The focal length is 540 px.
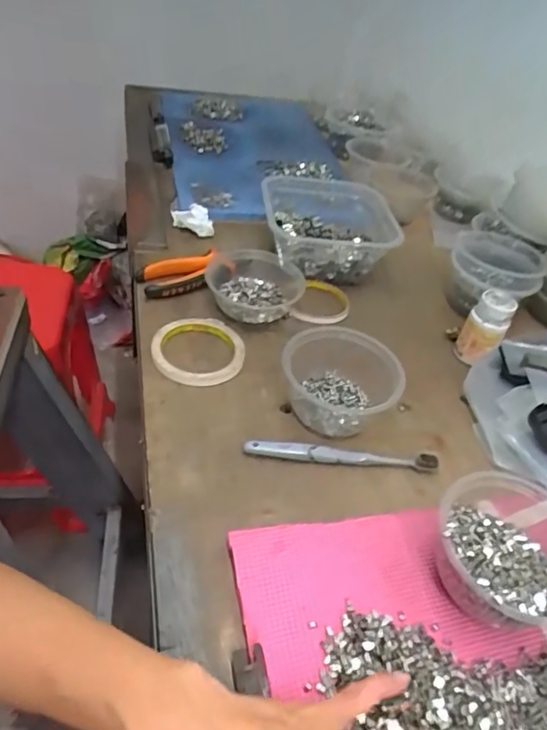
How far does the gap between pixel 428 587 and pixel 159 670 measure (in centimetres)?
21.4

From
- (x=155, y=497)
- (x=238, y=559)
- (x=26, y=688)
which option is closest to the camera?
(x=26, y=688)

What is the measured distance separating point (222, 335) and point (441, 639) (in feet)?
1.163

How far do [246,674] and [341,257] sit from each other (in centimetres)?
48.1

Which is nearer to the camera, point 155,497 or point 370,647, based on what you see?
point 370,647

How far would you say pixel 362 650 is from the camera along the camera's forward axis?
0.362 m

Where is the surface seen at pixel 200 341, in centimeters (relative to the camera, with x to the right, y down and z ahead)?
(-8.0, -2.6, 59.0)

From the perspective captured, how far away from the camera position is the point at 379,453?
0.508 m

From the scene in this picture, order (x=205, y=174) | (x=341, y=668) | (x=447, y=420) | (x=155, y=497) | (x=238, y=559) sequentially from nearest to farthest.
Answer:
(x=341, y=668)
(x=238, y=559)
(x=155, y=497)
(x=447, y=420)
(x=205, y=174)

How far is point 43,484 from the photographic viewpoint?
3.364 ft

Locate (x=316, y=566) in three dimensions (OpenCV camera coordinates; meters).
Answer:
(0.032, 0.153, 0.409)

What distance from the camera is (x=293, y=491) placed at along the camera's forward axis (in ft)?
1.553

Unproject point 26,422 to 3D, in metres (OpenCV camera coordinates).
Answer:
(-0.367, 0.085, 0.800)

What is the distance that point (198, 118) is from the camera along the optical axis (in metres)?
1.018

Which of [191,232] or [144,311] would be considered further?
[191,232]

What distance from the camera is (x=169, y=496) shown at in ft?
1.471

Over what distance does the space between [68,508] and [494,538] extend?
0.854 meters

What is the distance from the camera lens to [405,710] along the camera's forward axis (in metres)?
0.338

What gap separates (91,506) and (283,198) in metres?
0.678

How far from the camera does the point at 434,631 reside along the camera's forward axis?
0.387 meters

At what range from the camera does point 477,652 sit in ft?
1.259

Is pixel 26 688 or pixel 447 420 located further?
pixel 447 420

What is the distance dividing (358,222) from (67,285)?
560 millimetres
